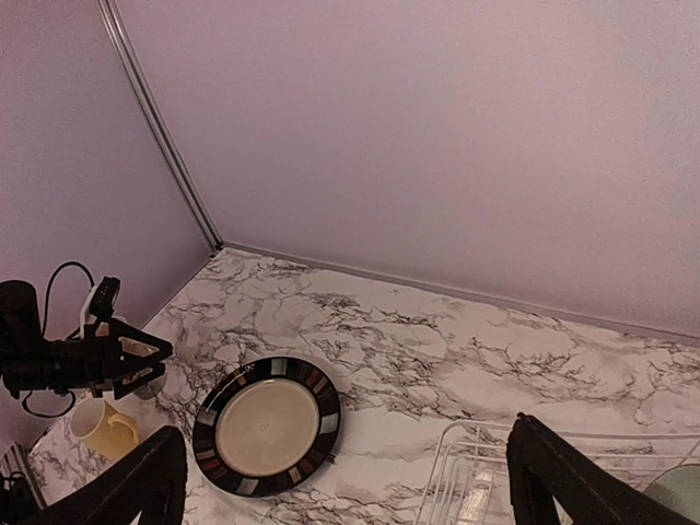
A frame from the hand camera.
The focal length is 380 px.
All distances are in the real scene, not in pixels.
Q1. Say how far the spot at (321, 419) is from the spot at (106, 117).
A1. 29.4 inches.

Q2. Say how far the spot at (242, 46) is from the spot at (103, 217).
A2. 19.1 inches.

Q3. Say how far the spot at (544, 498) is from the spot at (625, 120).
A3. 16.1 inches.

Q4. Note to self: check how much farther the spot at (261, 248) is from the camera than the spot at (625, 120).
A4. 22.1 inches.

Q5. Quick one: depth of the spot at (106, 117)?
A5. 26.7 inches.

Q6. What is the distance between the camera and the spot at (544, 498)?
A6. 3.0 inches.

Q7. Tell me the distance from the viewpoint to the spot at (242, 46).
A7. 20.7 inches.

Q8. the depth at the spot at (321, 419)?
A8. 18.5 inches.

